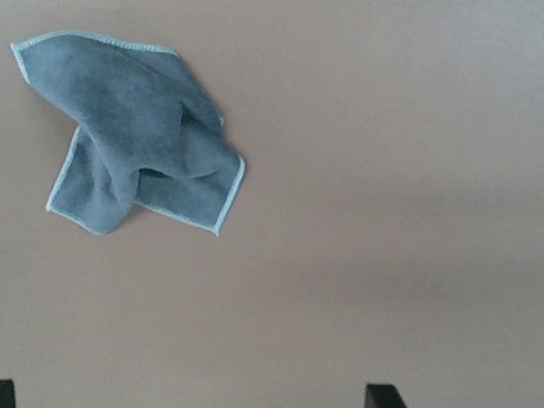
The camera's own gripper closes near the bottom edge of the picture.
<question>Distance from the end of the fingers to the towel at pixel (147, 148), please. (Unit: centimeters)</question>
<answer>Roughly 36.7 cm.</answer>
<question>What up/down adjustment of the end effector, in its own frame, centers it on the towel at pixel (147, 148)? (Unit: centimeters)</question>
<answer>Up 4.7 cm.</answer>
